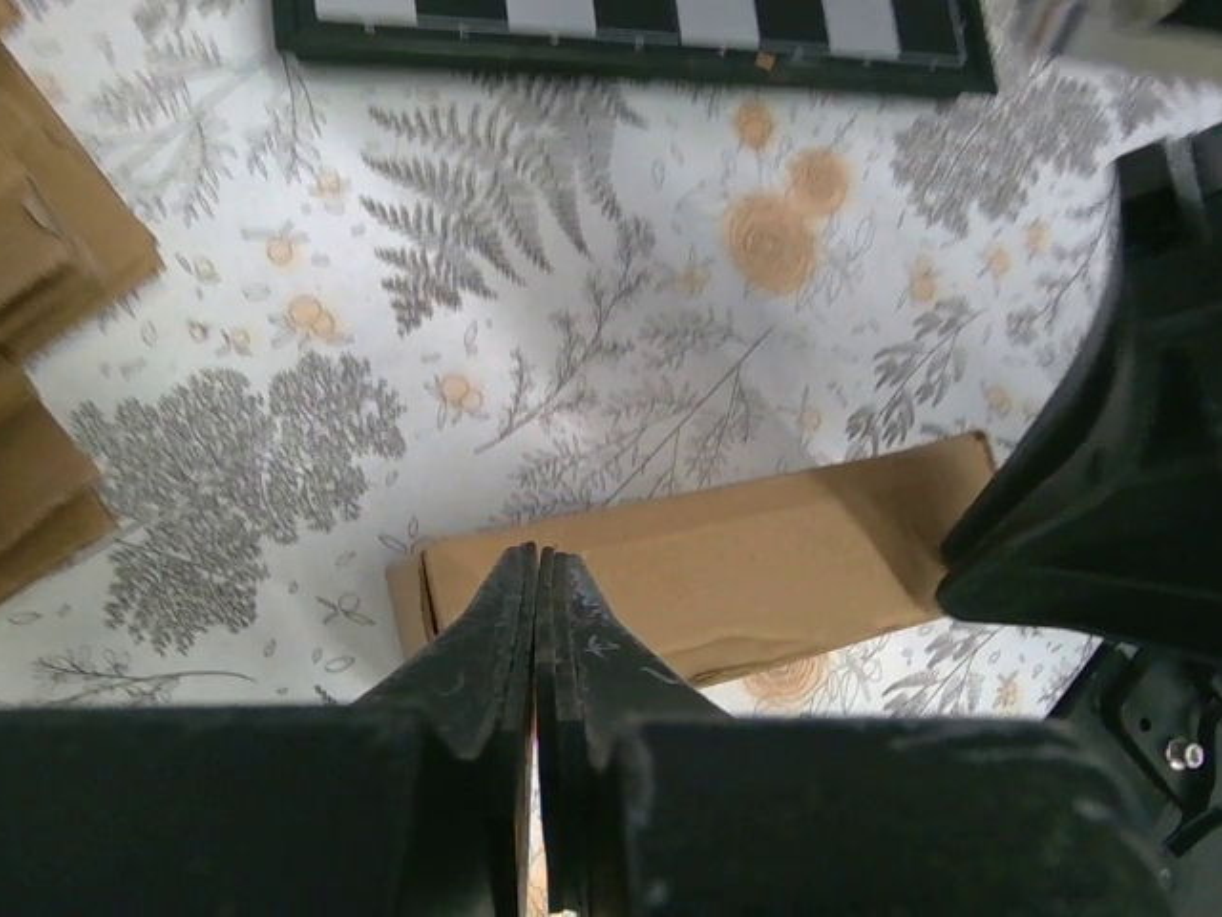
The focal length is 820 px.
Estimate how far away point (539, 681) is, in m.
0.086
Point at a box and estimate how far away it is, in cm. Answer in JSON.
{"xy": [760, 572], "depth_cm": 22.3}
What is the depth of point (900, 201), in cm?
37.6
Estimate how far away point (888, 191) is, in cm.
37.5
